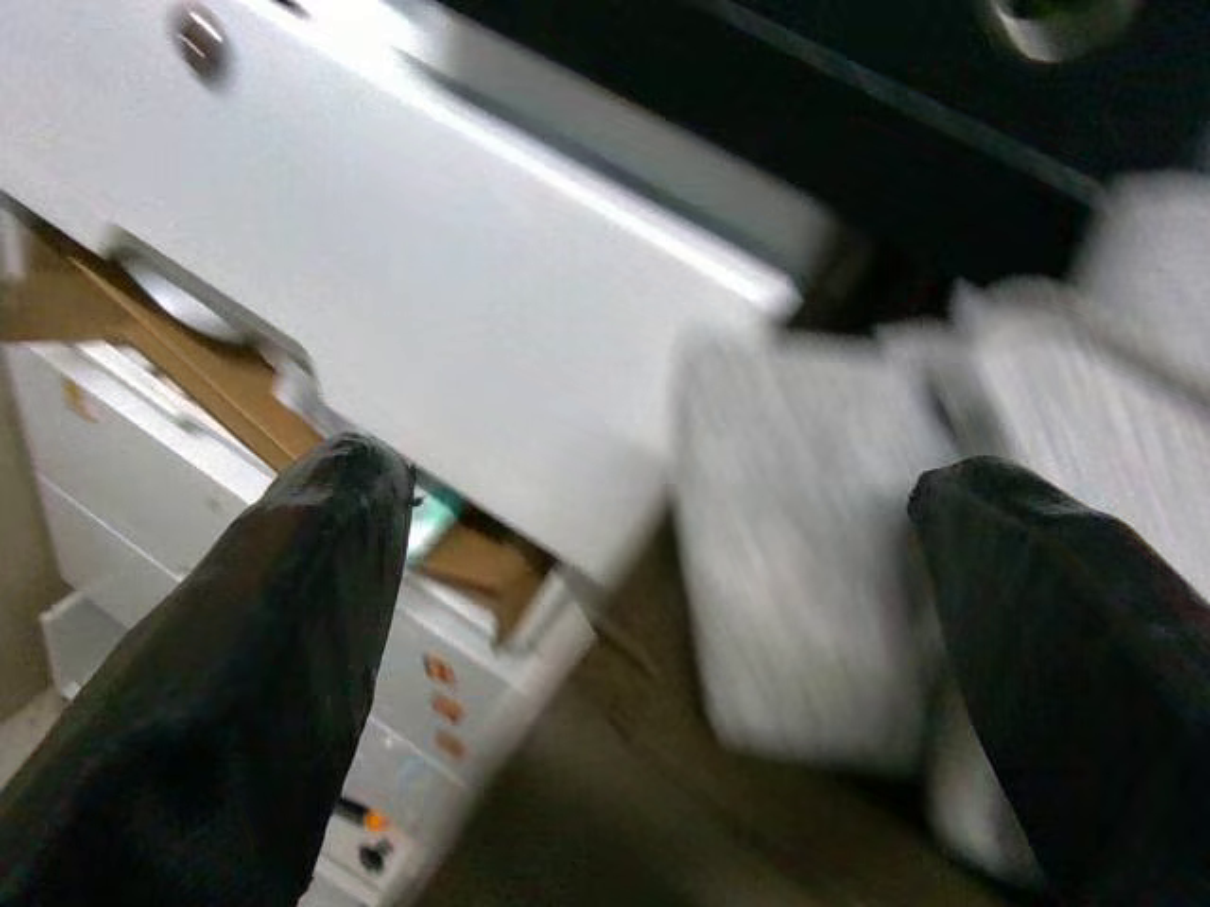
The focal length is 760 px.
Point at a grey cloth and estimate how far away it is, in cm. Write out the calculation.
Pixel: (808, 439)
Edges: (681, 543), (905, 560)
Size in the image = sqrt((905 - 681)^2 + (560 - 543)^2) = 225 px
True size ≈ 3.5 cm
Depth = focal length * true size / size in the image = 760 * 3.5 / 225 = 11.8 cm
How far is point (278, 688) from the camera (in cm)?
6.1
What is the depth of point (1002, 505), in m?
0.082
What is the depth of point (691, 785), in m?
0.117
